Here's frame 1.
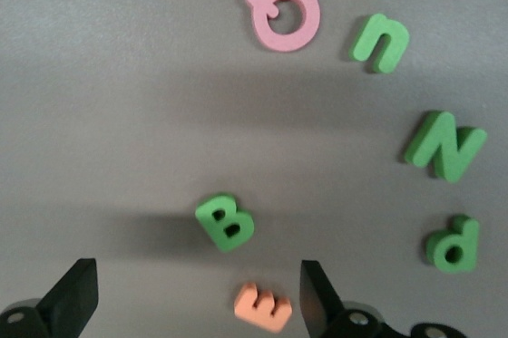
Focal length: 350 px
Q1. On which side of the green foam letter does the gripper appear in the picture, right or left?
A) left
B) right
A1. A) left

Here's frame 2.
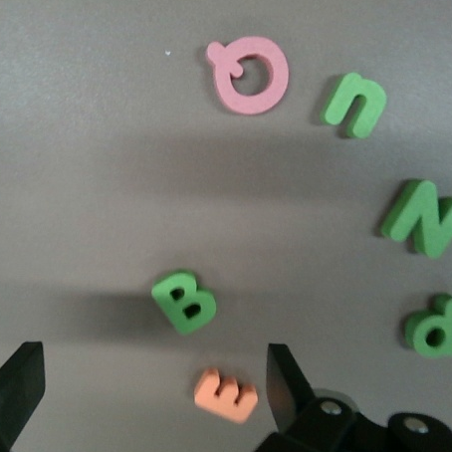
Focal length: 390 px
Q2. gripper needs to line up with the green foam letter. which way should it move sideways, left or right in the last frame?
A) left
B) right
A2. B) right

